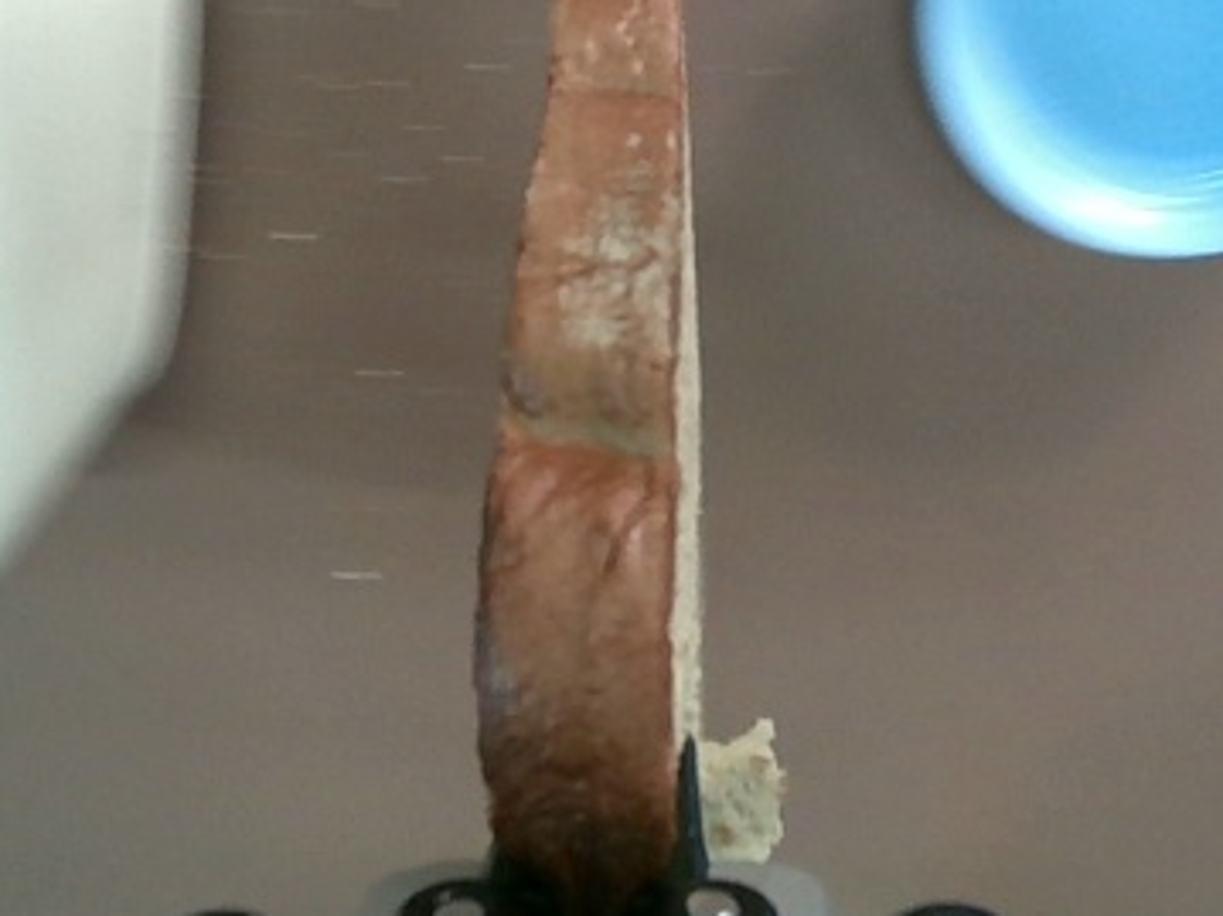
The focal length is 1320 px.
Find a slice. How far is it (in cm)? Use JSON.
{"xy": [601, 396], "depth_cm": 12.4}
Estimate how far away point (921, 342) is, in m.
0.525
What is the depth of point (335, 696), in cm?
59.3
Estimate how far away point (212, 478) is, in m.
0.540
